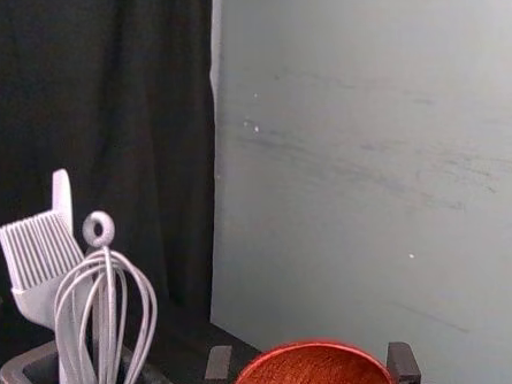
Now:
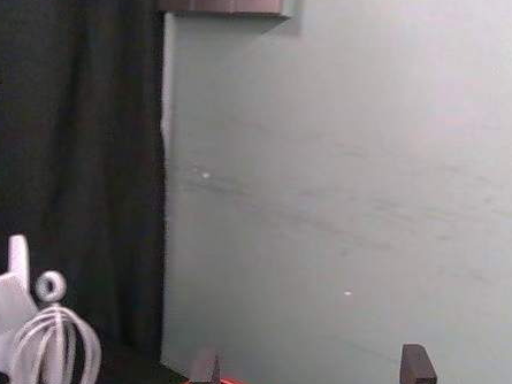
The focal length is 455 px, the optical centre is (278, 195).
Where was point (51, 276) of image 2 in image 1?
[98, 217]
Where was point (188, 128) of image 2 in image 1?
[237, 79]
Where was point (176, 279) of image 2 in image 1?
[225, 240]
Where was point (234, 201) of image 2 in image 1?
[287, 157]
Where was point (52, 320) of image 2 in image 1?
[101, 266]
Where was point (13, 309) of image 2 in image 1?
[56, 253]
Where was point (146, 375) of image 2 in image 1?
[200, 336]
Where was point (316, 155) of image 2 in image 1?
[380, 104]
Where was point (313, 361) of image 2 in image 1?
[371, 327]
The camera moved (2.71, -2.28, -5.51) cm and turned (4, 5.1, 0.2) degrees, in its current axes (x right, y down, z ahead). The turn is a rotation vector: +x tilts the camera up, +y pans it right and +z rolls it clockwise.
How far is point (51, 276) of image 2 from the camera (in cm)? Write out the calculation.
Same point in image 1: (98, 217)
Lens distortion: small
Corrected for the turn = (98, 217) rotated by (-4, -5.1, -0.2) degrees = (48, 251)
Disparity in y = 251 - 276 = -25 px
Pixels from centre = 251 - 195 = 56 px
Depth = (focal length · move down - pixels from centre · move ahead) / disparity = (455 · (-2.28) - 56 · (-5.51)) / (-25) = (-1037.4 - (-308.56)) / (-25) = -728.84 / (-25) = 29.2 cm
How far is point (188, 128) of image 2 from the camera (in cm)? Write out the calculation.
Same point in image 1: (237, 79)
Lens distortion: small
Corrected for the turn = (237, 79) rotated by (-4, -5.1, -0.2) degrees = (196, 111)
Disparity in y = 111 - 128 = -17 px
Pixels from centre = 111 - 195 = -84 px
Depth = (focal length · move down - pixels from centre · move ahead) / disparity = (455 · (-2.28) - (-84) · (-5.51)) / (-17) = (-1037.4 - 462.84) / (-17) = -1500.24 / (-17) = 88.2 cm
